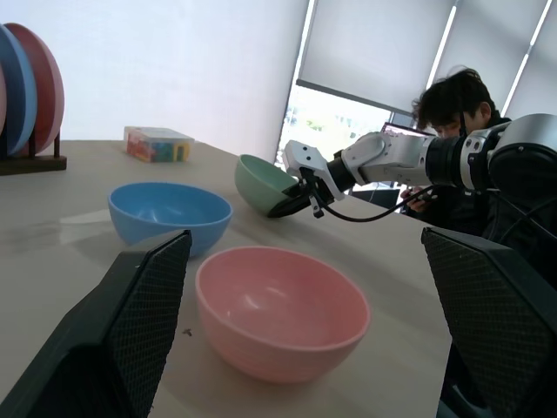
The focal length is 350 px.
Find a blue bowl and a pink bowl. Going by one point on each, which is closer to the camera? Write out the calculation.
Blue bowl: pixel (145, 209), depth ≈ 42.3 cm
Pink bowl: pixel (283, 317), depth ≈ 30.9 cm
Compare the depths: 30.9 < 42.3
Closer: pink bowl
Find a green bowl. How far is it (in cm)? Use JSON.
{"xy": [262, 182], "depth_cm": 51.5}
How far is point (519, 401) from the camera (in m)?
0.064
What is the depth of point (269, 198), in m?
0.521
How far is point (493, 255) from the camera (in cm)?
7.2
